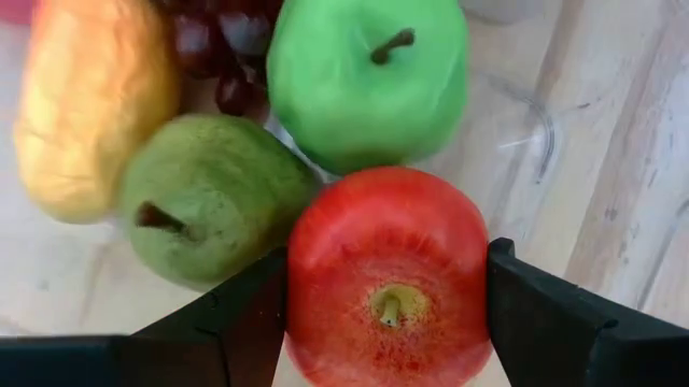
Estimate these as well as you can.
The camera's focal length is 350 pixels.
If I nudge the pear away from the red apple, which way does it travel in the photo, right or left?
Left
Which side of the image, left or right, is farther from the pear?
Right
